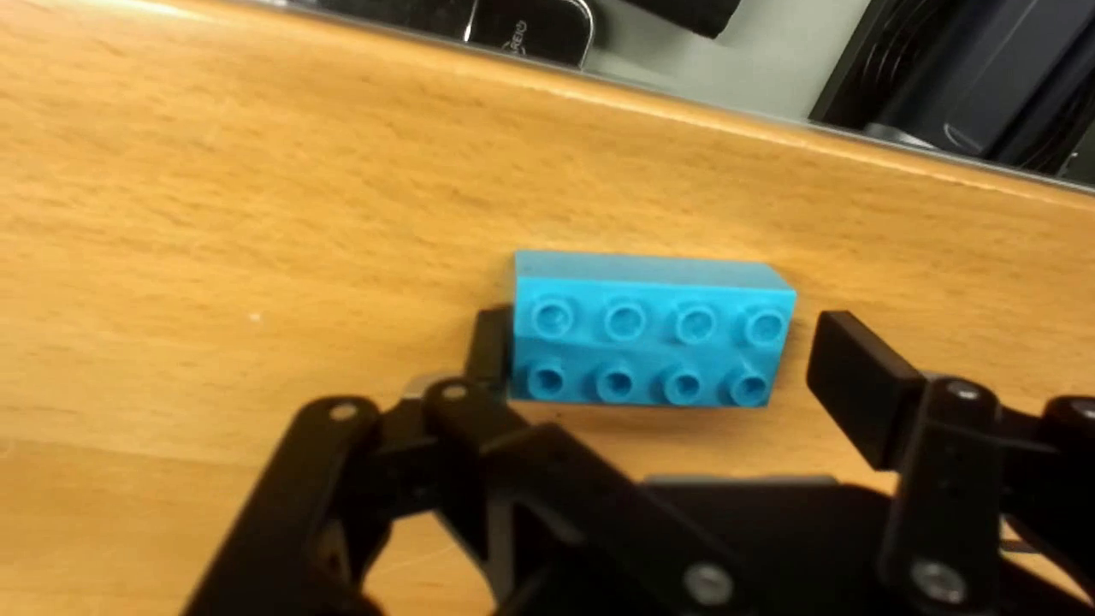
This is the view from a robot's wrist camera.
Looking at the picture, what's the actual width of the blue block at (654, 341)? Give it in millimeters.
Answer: 39 millimeters
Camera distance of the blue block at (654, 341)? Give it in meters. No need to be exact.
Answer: 0.15 meters
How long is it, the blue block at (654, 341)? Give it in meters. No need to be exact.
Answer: 0.07 meters
